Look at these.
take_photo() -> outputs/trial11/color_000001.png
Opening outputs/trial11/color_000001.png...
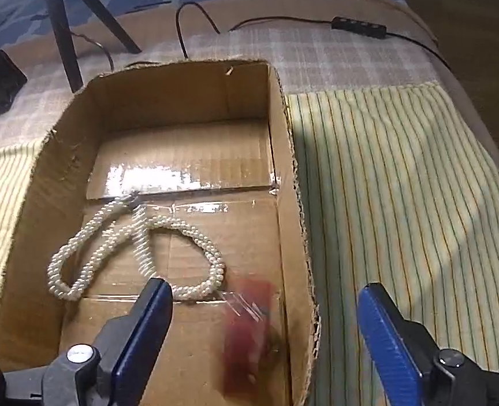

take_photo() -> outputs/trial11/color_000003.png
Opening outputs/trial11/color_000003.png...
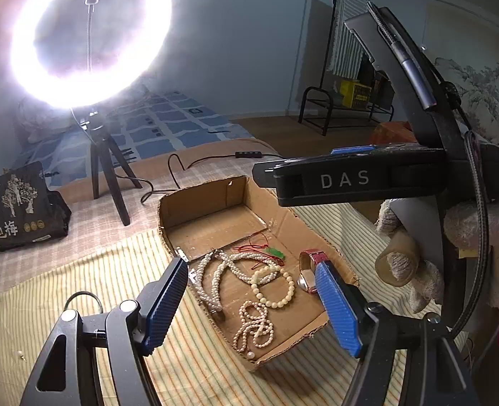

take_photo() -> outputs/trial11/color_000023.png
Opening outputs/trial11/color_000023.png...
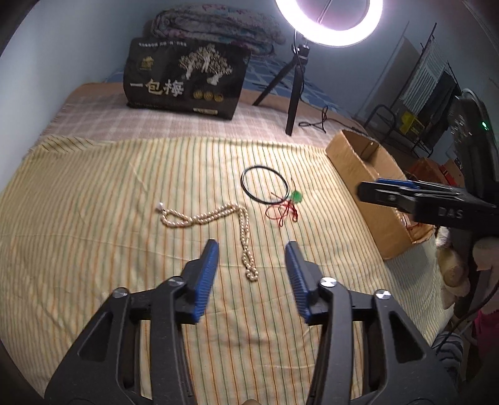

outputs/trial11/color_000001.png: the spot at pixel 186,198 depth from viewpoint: 265 mm
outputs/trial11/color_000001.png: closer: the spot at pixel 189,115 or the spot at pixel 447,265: the spot at pixel 447,265
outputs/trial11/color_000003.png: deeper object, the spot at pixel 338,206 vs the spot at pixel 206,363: the spot at pixel 338,206
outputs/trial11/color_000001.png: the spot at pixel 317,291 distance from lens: 222 mm
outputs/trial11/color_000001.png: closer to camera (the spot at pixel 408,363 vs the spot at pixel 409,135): the spot at pixel 408,363
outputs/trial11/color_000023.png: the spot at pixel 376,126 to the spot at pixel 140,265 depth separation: 1826 mm
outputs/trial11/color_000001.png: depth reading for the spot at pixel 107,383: 69 mm
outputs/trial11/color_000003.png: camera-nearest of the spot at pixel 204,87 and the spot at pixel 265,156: the spot at pixel 265,156
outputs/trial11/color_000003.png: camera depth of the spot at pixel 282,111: 2099 mm
